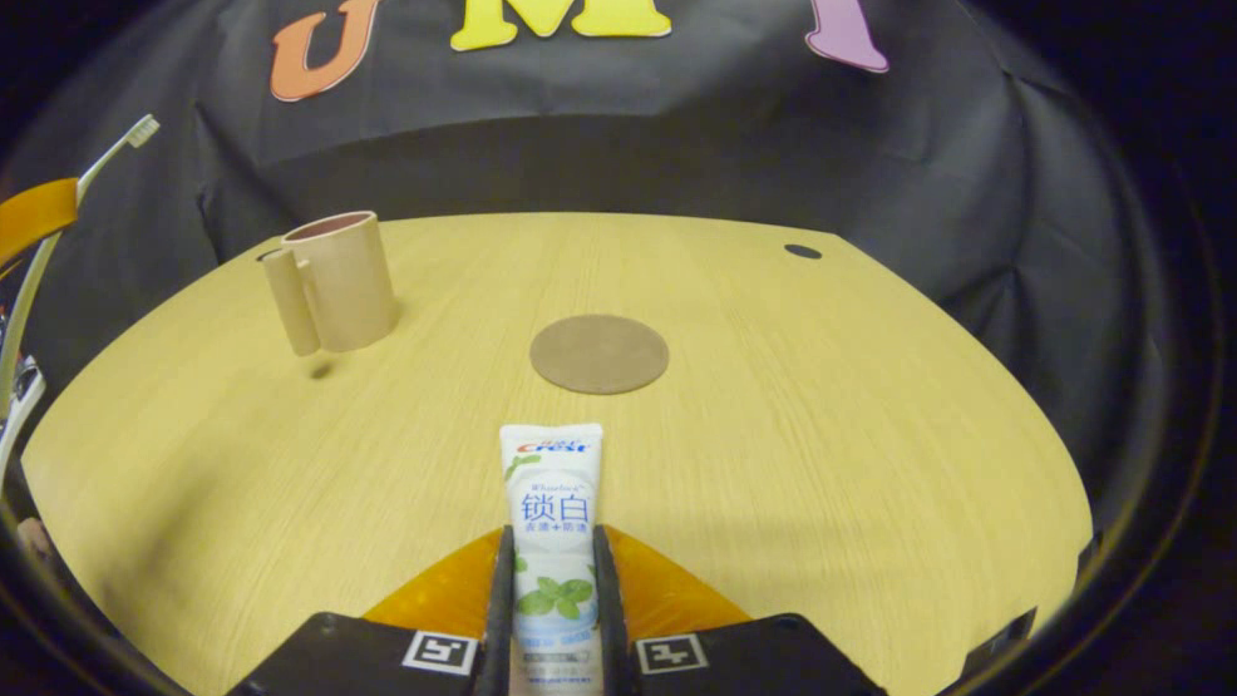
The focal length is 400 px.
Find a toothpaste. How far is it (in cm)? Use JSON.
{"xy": [551, 524], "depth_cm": 12.9}
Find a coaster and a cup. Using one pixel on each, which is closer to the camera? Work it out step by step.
Coaster: at (599, 354), depth ≈ 26.1 cm
Cup: at (344, 280), depth ≈ 23.4 cm
Depths: 23.4 < 26.1
Answer: cup
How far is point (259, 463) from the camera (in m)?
0.173
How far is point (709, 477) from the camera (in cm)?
17.4
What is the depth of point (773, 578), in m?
0.124
